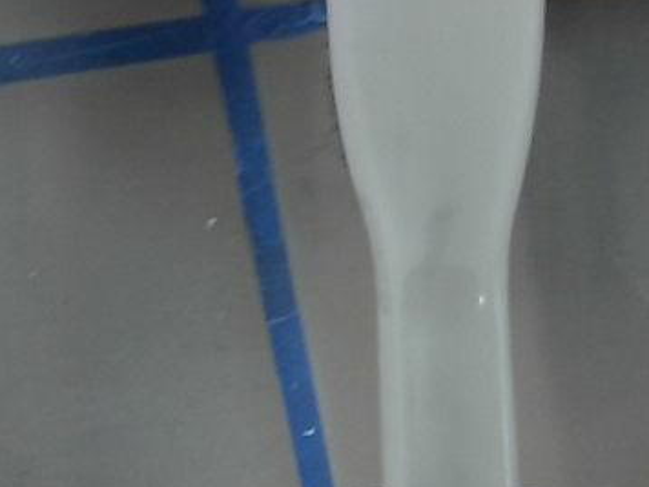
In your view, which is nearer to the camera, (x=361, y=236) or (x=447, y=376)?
(x=447, y=376)

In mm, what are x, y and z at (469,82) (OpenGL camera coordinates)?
(23, 26, -136)

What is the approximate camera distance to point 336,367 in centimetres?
25.7

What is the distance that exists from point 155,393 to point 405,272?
0.137m

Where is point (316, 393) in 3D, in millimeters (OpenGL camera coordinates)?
(-2, -46, -258)

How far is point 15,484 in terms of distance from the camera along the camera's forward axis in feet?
0.838

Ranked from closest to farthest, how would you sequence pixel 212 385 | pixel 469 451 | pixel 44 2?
1. pixel 469 451
2. pixel 44 2
3. pixel 212 385

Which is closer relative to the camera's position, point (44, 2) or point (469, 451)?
point (469, 451)

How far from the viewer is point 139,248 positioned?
246mm

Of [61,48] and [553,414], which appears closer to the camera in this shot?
[61,48]

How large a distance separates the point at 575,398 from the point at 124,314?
0.464 ft

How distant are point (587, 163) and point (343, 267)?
3.17 inches

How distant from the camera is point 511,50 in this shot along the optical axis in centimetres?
13.5

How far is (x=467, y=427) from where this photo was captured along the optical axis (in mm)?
135

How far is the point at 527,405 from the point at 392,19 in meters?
0.165

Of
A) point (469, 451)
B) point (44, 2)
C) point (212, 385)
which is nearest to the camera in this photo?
point (469, 451)

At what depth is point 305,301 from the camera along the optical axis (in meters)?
0.253

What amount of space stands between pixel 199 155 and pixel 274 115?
2.4cm

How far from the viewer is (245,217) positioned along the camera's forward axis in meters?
0.247

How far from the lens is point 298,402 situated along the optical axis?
25.8 cm

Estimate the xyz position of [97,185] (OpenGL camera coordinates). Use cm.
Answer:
(-6.3, 1.6, -24.2)

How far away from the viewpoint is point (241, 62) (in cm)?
23.9
